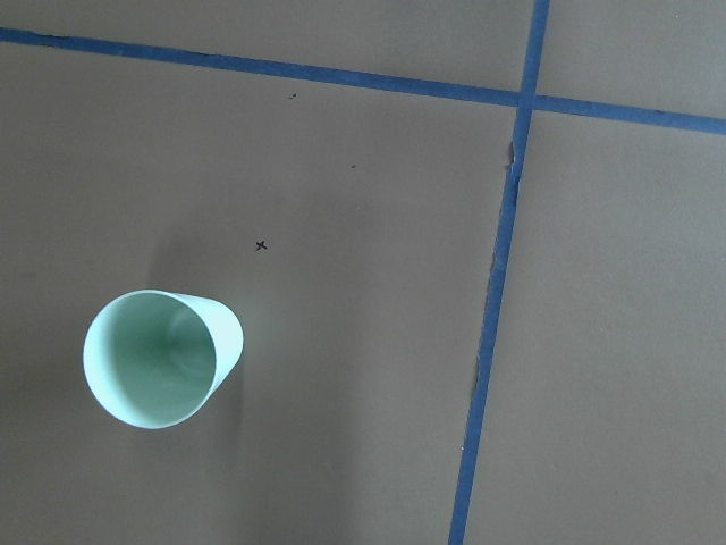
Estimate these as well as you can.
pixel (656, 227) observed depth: 35.3 centimeters
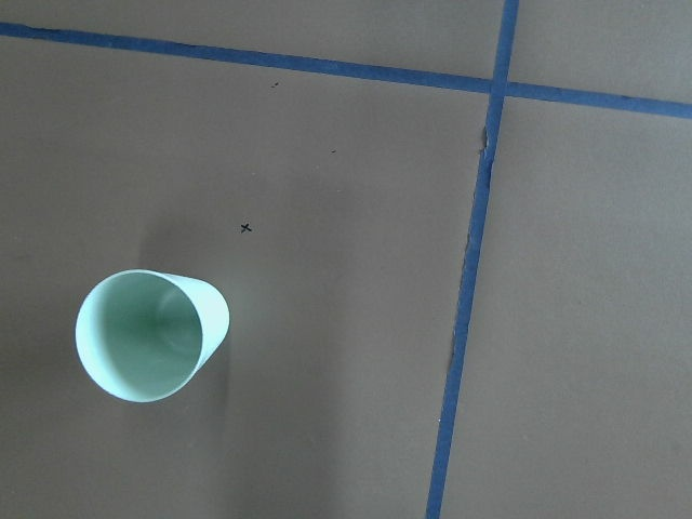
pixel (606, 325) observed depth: 35.3 centimeters
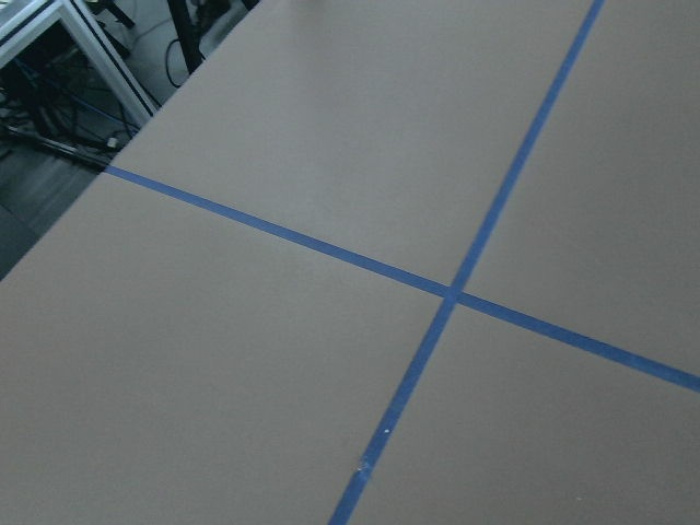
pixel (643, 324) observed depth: 32.8 centimeters
